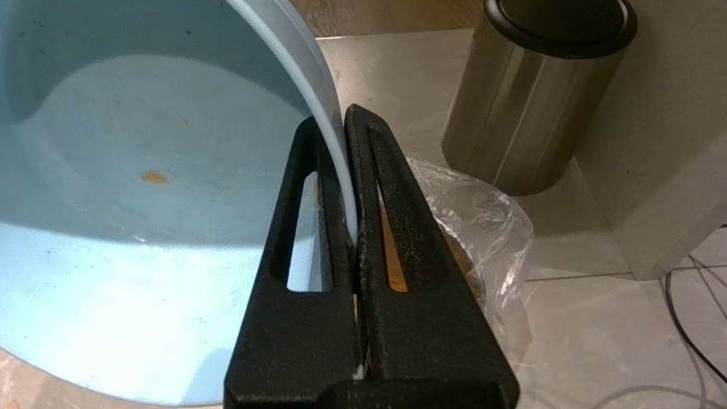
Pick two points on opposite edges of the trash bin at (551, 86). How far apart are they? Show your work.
Physical span ≈ 19.6 cm
Endpoints: (471, 49), (596, 107)
Apparent span = √((596 − 471)² + (107 − 49)²) = 138 px
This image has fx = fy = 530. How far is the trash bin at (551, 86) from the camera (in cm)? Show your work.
Depth = focal length × physical span / apparent span = 530 × 19.6 / 138 = 75.3 cm
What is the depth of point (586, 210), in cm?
86.9
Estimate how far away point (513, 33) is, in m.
0.705
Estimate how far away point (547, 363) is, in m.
0.721
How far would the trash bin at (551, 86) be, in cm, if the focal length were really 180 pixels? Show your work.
Depth = focal length × physical span / apparent span = 180 × 19.6 / 138 = 25.6 cm
